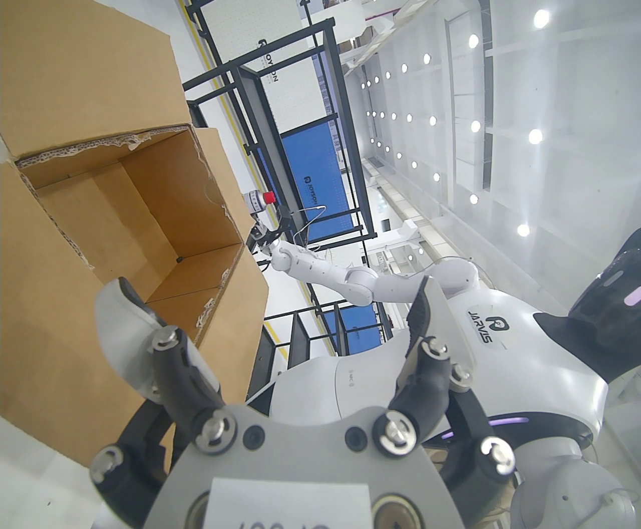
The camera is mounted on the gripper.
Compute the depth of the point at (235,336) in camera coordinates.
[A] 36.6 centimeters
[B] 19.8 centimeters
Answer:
A
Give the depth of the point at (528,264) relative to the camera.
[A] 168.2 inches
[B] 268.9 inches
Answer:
A
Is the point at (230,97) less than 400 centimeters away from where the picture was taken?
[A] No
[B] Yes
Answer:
B
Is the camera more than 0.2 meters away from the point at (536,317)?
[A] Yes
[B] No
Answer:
A
